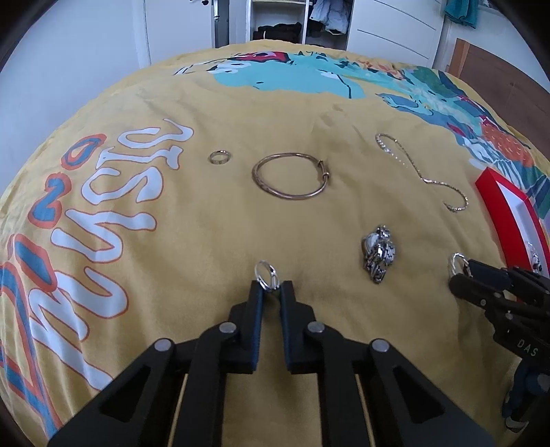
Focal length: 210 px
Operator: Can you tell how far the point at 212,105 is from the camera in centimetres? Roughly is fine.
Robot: 25 cm
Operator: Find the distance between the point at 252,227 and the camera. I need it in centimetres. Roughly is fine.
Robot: 14 cm
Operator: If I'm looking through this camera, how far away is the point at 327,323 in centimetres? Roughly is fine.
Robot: 11 cm
